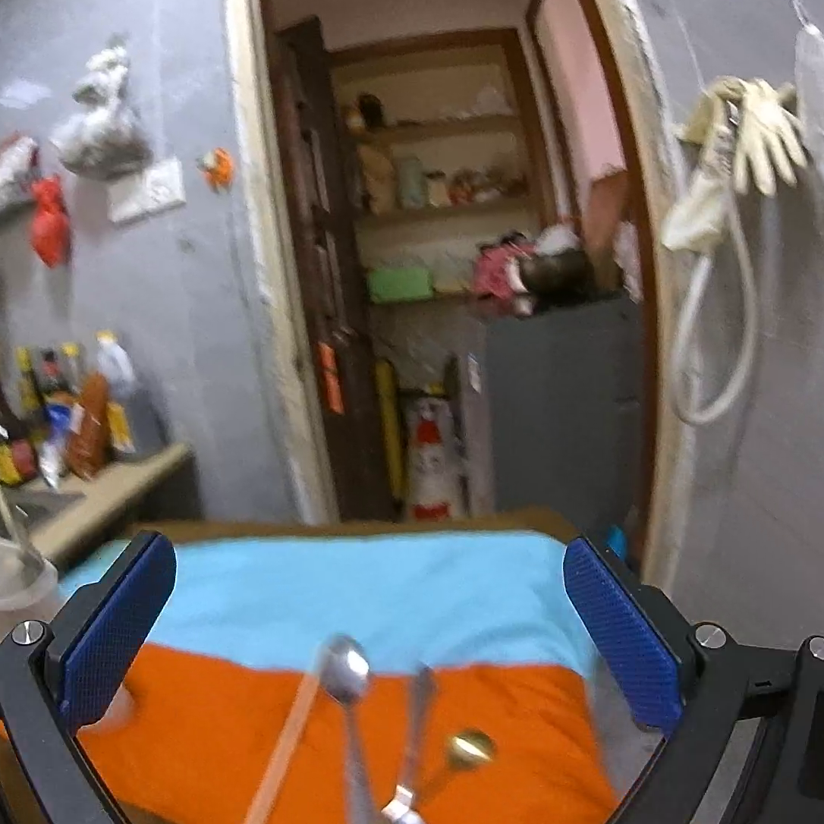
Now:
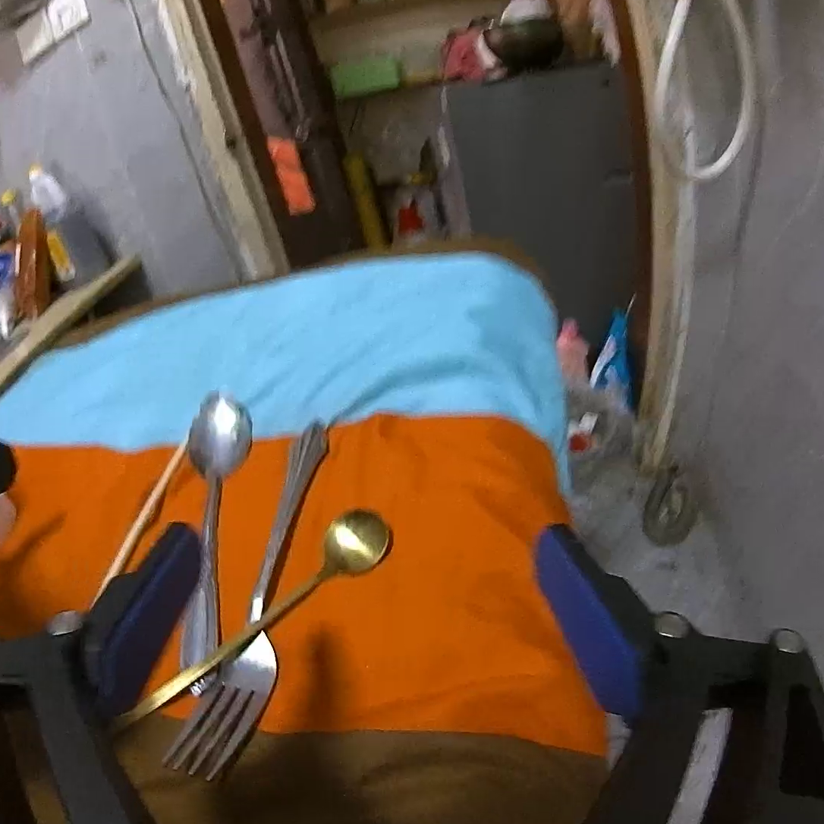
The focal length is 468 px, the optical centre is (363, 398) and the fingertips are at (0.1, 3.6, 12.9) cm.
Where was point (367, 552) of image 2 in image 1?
[480, 754]
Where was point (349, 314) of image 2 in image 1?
[441, 577]
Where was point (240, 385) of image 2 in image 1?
[355, 627]
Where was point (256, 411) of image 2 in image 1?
[372, 652]
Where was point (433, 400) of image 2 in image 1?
[513, 653]
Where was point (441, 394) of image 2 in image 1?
[518, 650]
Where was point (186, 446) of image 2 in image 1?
[318, 676]
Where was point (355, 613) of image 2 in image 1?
[476, 793]
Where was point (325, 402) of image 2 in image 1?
[432, 651]
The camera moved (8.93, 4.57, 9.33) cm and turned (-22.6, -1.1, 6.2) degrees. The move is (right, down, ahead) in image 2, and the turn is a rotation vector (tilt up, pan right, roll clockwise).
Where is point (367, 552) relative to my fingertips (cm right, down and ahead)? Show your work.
Same point in image 1: (480, 754)
Lens distortion: too large to triangulate
Depth by eye ≈ 17.4 cm
Right of the camera ≈ 0.1 cm
Down from the camera ≈ 5.9 cm
From the fingertips = (right, down, depth) - fingertips = (0.1, 5.9, 17.4) - (0.1, 3.6, 12.9) = (0.0, 2.3, 4.5) cm
Would closing now pinch that exact spot? no
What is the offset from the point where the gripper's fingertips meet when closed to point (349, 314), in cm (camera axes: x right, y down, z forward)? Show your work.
Same point in image 1: (441, 577)
Lens distortion: too large to triangulate
Depth by eye ≈ 30.1 cm
Right of the camera = (x - centre x) · depth / focal length = (349 - 363) · 30.1 / 468 = -0.9 cm
Down from the camera = (y - centre y) · depth / focal length = (314 - 398) · 30.1 / 468 = -5.4 cm
From the fingertips = (right, down, depth) - fingertips = (-0.9, -5.4, 30.1) - (0.1, 3.6, 12.9) = (-1.0, -9.0, 17.2) cm
Would closing now pinch that exact spot? no
